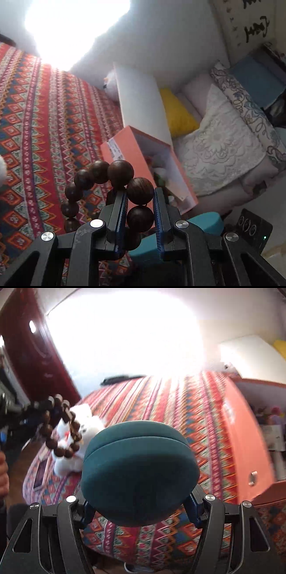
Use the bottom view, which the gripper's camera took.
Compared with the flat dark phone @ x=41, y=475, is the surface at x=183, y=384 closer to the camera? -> No
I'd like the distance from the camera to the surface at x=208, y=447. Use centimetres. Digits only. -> 31.5
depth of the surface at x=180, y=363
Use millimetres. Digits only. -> 731
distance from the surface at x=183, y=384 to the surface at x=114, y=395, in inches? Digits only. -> 14.9
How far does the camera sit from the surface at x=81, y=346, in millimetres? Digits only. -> 754
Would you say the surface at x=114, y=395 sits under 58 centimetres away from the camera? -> No
